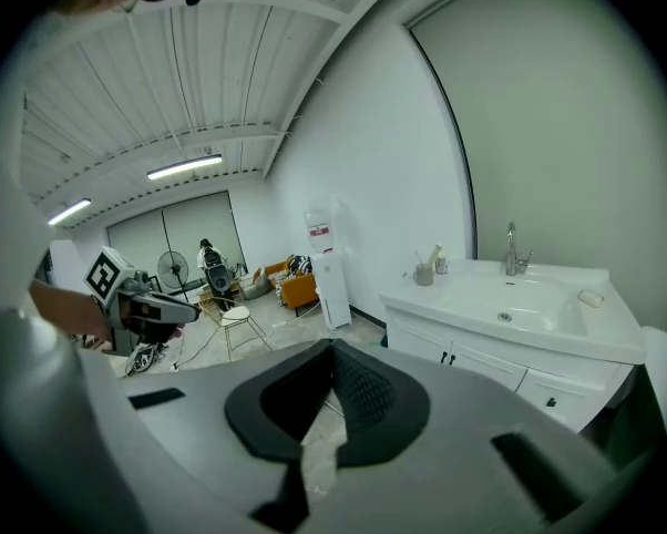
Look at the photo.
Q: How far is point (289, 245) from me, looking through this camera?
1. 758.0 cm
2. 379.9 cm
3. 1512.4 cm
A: 2
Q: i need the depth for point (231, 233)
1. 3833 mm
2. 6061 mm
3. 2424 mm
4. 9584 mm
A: 1
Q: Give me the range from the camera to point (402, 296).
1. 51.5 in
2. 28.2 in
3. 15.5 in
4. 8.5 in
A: 2
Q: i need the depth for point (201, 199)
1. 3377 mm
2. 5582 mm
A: 1
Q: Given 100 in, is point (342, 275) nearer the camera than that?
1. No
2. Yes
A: 2
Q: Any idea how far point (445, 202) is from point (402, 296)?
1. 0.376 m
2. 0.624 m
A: 2
